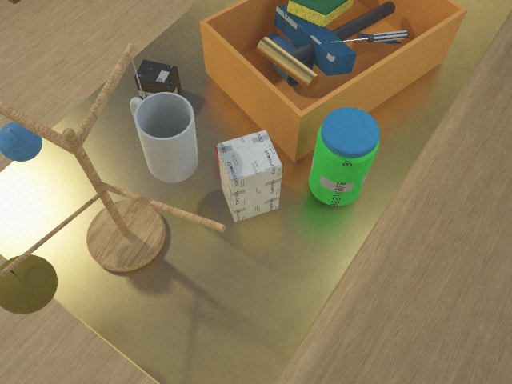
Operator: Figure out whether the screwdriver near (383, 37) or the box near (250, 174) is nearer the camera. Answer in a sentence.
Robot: From the camera's viewpoint, the closer of the box near (250, 174) and the screwdriver near (383, 37) is the box.
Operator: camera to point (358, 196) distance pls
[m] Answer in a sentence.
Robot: The distance between the lens and point (358, 196) is 0.751 m.
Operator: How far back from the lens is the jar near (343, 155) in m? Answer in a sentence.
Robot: The photo places the jar near (343, 155) at a depth of 0.622 m.
